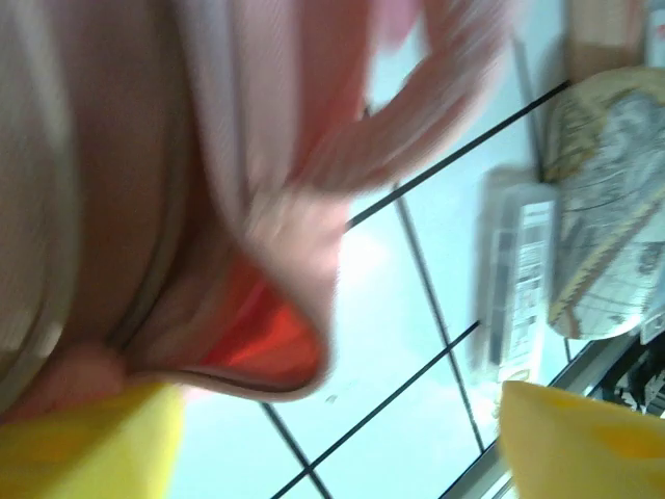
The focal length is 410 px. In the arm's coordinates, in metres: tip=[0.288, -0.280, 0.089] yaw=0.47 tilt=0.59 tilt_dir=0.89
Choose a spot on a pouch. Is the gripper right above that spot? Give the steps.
Pouch: at (613, 209)
Spot straight below the gripper: (226, 298)
Gap right in the picture ≈ 0.199 m
Gap up in the picture ≈ 0.027 m
Picture right, in the arm's axes = (cos(yaw), sin(yaw)) = (cos(0.47), sin(0.47)) = (0.892, 0.453)
Picture up, in the arm's axes = (-sin(yaw), cos(yaw)) = (-0.453, 0.892)
Move = gap right × picture right + gap up × picture up = 0.199 × (0.892, 0.453) + 0.027 × (-0.453, 0.892) = (0.165, 0.114) m
New position = tip + move = (0.288, -0.280) + (0.165, 0.114) = (0.453, -0.166) m
Distance to move = √(0.165² + 0.114²) = 0.201 m
Lined up (within 0.02 m)? 0.201 ≥ 0.02, so no
